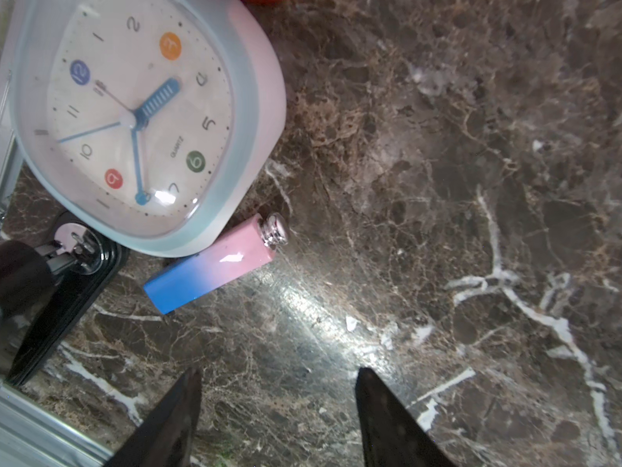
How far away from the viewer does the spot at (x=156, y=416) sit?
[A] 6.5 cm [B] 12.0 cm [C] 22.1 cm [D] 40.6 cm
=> A
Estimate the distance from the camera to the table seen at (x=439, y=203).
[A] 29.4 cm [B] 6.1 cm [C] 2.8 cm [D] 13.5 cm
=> D
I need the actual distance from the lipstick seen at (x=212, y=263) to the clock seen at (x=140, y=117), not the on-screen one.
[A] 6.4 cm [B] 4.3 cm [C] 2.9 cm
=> A
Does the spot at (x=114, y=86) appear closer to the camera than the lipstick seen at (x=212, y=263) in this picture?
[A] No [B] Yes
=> B
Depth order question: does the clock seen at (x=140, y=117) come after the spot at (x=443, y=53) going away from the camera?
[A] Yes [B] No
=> B
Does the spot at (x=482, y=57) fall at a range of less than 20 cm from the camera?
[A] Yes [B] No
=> A
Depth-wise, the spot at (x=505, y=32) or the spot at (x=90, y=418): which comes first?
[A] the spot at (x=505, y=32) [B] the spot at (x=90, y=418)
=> A
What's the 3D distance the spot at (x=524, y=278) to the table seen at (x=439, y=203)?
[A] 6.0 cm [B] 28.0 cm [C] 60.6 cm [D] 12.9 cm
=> A
